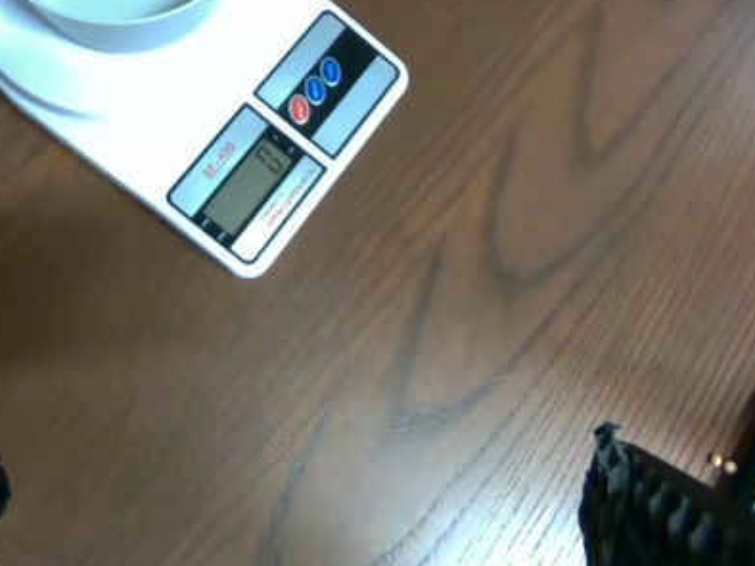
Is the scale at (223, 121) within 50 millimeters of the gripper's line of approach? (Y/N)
Y.
